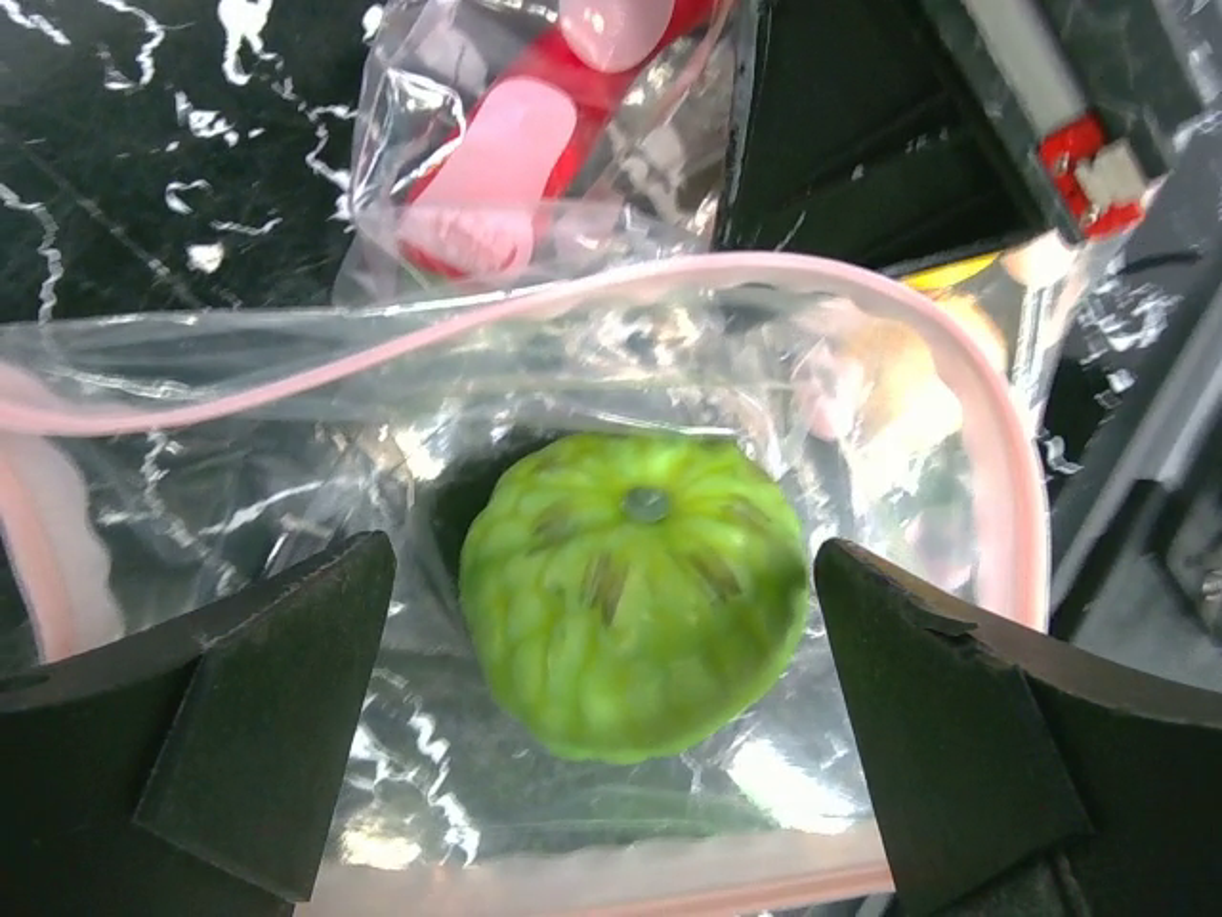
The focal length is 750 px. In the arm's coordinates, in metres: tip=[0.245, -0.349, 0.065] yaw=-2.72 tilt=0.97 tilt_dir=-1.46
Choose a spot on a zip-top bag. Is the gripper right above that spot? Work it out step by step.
Zip-top bag: at (231, 440)
Where the gripper would land: (604, 562)
Error right in the image ≈ -0.070 m
Error up in the image ≈ 0.025 m
Image right, in the arm's axes = (cos(yaw), sin(yaw)) = (cos(-2.72), sin(-2.72)) = (-0.912, -0.409)
Image up, in the arm's axes = (-sin(yaw), cos(yaw)) = (0.409, -0.912)
Move = error right · image right + error up · image up = -0.070 · (-0.912, -0.409) + 0.025 · (0.409, -0.912) = (0.074, 0.006) m
Goal = tip + move = (0.245, -0.349) + (0.074, 0.006) = (0.319, -0.343) m
Length of the move = √(0.074² + 0.006²) = 0.074 m
Lined up (within 0.02 m)? 0.074 ≥ 0.02, so no
